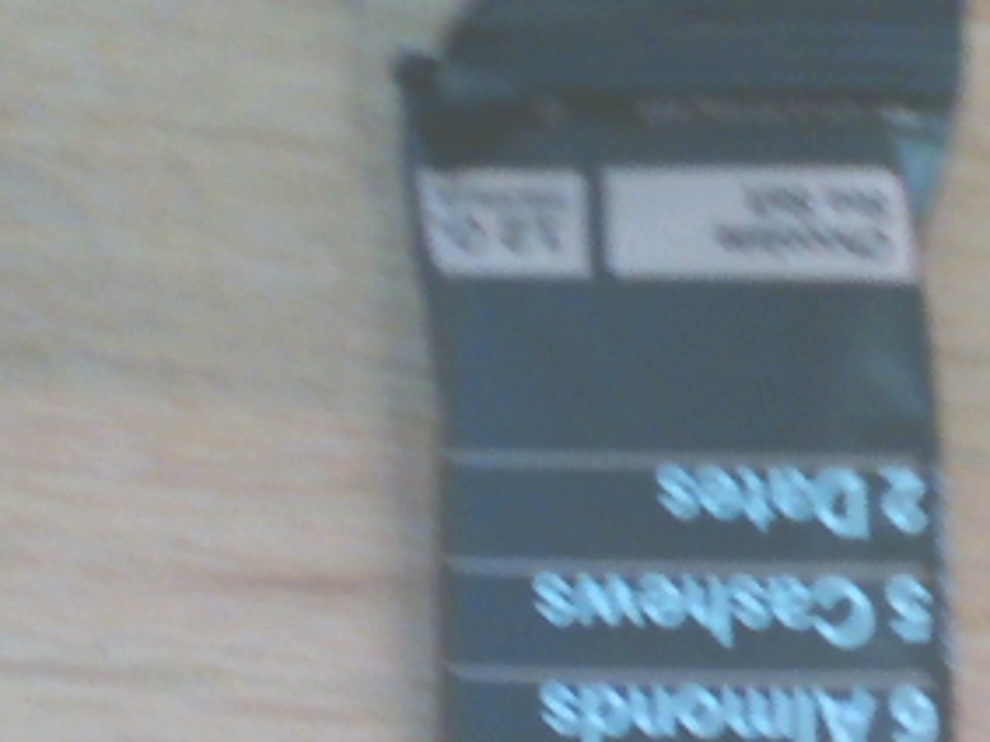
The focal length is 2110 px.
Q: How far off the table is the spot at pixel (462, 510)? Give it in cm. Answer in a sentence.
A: Its height is 1.5 cm.
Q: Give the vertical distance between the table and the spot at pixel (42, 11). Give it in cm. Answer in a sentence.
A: Its height is 0.0 cm.
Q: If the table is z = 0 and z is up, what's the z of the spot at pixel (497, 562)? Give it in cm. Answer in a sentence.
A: Its height is 1.5 cm.
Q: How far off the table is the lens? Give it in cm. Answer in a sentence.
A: It's 24.3 cm up.
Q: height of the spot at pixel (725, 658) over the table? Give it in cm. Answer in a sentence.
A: Its height is 1.5 cm.
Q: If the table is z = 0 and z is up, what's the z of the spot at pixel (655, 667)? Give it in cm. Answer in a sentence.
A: It's 1.5 cm up.
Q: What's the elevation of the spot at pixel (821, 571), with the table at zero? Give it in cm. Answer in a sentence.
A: It's 1.5 cm up.
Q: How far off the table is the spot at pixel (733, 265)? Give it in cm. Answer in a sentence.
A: It's 1.7 cm up.
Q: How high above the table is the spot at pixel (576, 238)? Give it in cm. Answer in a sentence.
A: It's 1.6 cm up.
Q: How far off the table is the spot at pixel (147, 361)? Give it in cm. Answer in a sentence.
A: Its height is 0.0 cm.
